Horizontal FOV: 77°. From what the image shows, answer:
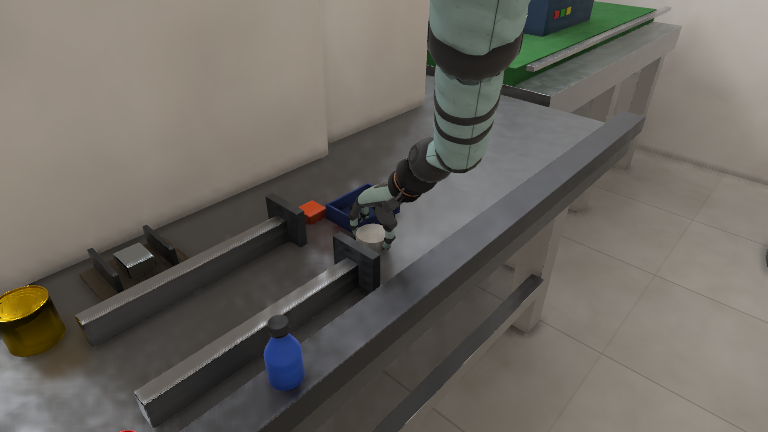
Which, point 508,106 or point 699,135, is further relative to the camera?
point 699,135

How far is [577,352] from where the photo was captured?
175.9 centimetres

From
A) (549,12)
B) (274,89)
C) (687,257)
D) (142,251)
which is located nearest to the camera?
(142,251)

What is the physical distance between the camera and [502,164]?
126.5 cm

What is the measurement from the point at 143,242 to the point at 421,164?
597mm

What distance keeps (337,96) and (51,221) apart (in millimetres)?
737

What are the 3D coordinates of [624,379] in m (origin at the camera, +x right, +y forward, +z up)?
(0.832, 1.662, -0.566)

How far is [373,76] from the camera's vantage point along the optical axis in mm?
1392

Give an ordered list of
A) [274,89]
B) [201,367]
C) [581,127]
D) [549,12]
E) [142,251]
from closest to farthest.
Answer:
[201,367] < [142,251] < [274,89] < [581,127] < [549,12]

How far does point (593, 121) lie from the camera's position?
1.52 m

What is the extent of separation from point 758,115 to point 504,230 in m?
2.65

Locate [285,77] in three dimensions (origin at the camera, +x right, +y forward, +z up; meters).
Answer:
(-0.226, 1.103, 0.318)

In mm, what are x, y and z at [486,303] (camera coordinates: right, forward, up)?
(420, 1970, -359)

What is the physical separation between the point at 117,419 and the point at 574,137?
1.30m

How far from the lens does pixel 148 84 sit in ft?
2.90

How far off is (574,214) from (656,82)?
92.5 cm

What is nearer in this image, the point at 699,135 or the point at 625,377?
the point at 625,377

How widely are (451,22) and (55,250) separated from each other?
0.83m

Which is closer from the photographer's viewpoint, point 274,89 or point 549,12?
point 274,89

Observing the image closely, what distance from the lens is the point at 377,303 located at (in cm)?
75.5

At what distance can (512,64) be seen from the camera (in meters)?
1.74

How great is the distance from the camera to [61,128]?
80.4 centimetres

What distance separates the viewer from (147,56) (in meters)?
0.86
